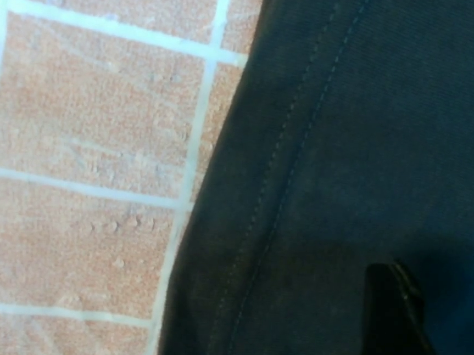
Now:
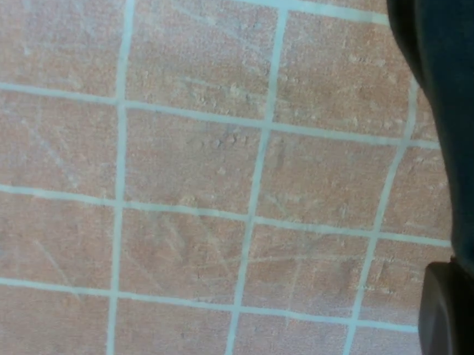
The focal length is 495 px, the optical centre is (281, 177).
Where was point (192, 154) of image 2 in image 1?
[78, 240]
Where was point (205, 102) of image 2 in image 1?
[98, 174]
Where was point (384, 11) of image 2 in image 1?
hidden
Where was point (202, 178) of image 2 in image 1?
[92, 272]
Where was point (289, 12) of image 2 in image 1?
[219, 65]
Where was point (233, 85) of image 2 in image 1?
[139, 152]
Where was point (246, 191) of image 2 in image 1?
[152, 290]
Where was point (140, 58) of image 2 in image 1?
[9, 110]
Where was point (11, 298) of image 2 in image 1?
out of view
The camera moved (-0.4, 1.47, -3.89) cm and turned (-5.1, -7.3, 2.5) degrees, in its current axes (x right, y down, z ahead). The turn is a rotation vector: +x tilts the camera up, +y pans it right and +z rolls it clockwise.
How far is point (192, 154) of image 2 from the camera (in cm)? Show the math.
Match in image 1: (78, 240)
Lens distortion: small
Without the rotation = (78, 240) rotated by (5.1, 7.3, -2.5) degrees = (151, 201)
Disparity in y = 201 − 154 = 47 px
Pixels from centre = 201 − 177 = 24 px
Depth = (focal length × move down − pixels from centre × move ahead) / disparity = (495 × 1.47 − 24 × (-3.89)) / 47 = (727.65 − (-93.36)) / 47 = 821.01 / 47 = 17.5 cm
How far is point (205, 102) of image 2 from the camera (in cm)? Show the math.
Match in image 1: (98, 174)
Lens distortion: small
Without the rotation = (98, 174) rotated by (5.1, 7.3, -2.5) degrees = (165, 137)
Disparity in x = 165 − 205 = -40 px
Pixels from centre = 165 − 281 = -116 px
Depth = (focal length × move right − pixels from centre × move ahead) / disparity = (495 × (-0.4) − (-116) × (-3.89)) / (-40) = (-198 − 451.24) / (-40) = -649.24 / (-40) = 16.2 cm
